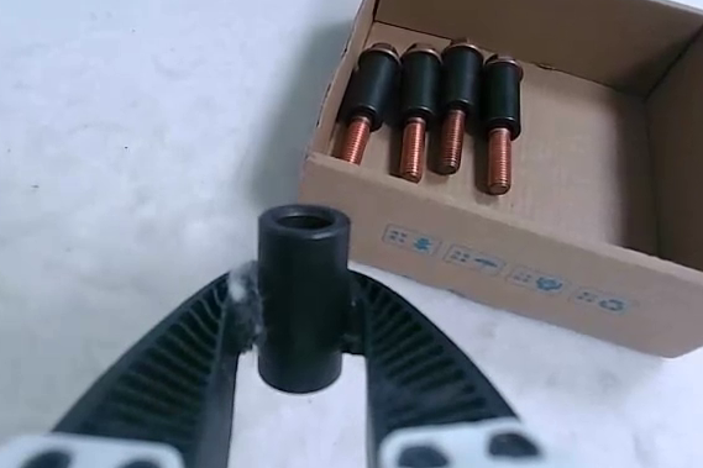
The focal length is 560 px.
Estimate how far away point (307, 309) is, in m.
0.12
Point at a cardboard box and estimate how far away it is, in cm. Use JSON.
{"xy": [504, 258], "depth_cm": 17.7}
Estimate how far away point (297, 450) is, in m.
0.17
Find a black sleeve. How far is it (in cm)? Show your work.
Location: (302, 295)
Endpoints: (304, 205), (304, 393)
Apparent size = 393 - 205 = 188 px
Physical size ~ 4.2 cm
Depth = focal length * physical size / apparent size = 560 * 4.2 / 188 = 12.5 cm
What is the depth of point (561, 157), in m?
0.24
